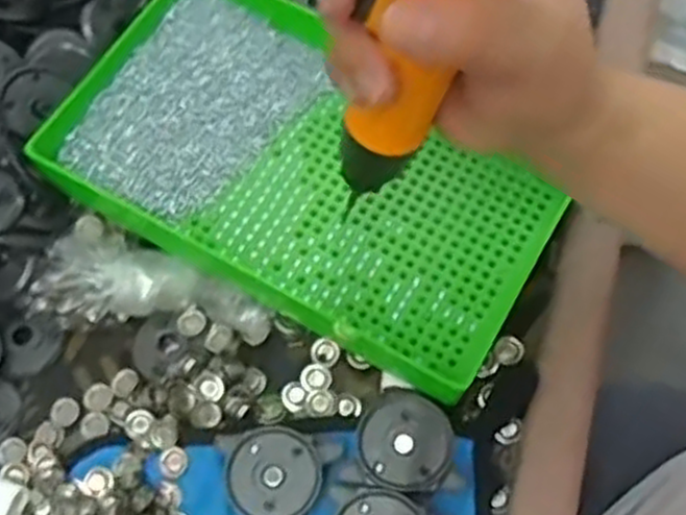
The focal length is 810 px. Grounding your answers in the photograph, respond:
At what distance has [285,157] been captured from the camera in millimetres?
429

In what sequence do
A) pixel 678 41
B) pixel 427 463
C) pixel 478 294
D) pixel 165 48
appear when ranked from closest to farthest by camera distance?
1. pixel 427 463
2. pixel 478 294
3. pixel 165 48
4. pixel 678 41

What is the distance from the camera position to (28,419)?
40.1 cm

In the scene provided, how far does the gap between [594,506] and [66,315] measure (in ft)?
1.281

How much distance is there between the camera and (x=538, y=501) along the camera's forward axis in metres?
0.358

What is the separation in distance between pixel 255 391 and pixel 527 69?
0.215 m

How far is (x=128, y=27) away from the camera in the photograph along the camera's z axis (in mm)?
443

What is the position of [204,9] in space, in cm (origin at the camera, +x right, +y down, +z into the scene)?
(-7.5, -13.3, 45.1)

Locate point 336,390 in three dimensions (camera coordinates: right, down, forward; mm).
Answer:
(-3, 66, 395)

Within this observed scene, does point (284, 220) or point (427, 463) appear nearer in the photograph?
point (427, 463)

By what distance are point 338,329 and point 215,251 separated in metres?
0.074

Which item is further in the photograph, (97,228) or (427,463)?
(97,228)

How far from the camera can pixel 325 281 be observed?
0.398 m

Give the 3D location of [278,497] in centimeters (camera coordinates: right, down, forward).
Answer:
(-2.8, 10.6, 34.8)

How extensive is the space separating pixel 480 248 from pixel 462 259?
0.011m

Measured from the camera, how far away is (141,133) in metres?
0.424

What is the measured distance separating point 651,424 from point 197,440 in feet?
1.199

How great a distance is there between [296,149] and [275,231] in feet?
0.161

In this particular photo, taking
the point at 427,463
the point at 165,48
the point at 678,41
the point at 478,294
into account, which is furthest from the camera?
the point at 678,41

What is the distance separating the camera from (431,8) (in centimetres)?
22.8

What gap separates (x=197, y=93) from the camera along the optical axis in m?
0.436

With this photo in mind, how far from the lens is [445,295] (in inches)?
15.62

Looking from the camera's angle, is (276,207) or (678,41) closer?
(276,207)
